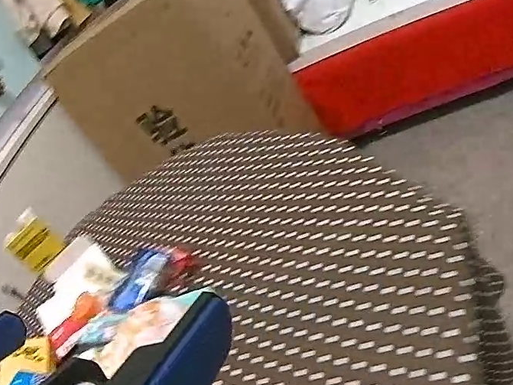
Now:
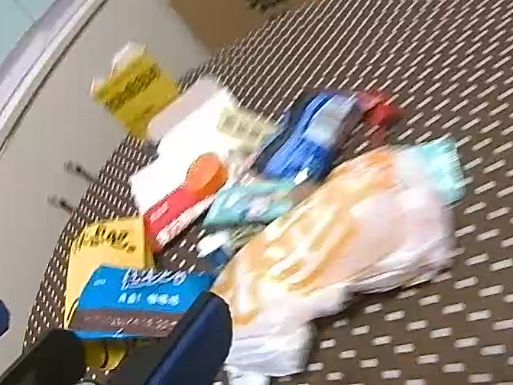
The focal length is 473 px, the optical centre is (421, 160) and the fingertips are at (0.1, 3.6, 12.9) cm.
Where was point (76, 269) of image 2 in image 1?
[4, 372]
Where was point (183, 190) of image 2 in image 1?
[71, 318]
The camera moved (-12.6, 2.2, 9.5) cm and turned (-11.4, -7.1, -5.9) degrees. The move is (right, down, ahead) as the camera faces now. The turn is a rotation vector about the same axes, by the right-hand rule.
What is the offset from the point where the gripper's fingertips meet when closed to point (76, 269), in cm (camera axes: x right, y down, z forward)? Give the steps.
Same point in image 1: (4, 372)
Lens distortion: too large to triangulate
Depth ≈ 23.6 cm
Right of the camera ≈ -22.1 cm
Down from the camera ≈ 7.0 cm
From the fingertips = (right, down, depth) - fingertips = (-22.1, 7.0, 23.6) - (0.1, 3.6, 12.9) = (-22.2, 3.4, 10.7) cm
Between the fingers? no
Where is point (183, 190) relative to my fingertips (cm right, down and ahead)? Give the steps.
Same point in image 1: (71, 318)
Lens distortion: too large to triangulate
Depth ≈ 28.8 cm
Right of the camera ≈ -16.0 cm
Down from the camera ≈ 2.0 cm
From the fingertips = (right, down, depth) - fingertips = (-16.0, 2.0, 28.8) - (0.1, 3.6, 12.9) = (-16.1, -1.6, 15.9) cm
Between the fingers? no
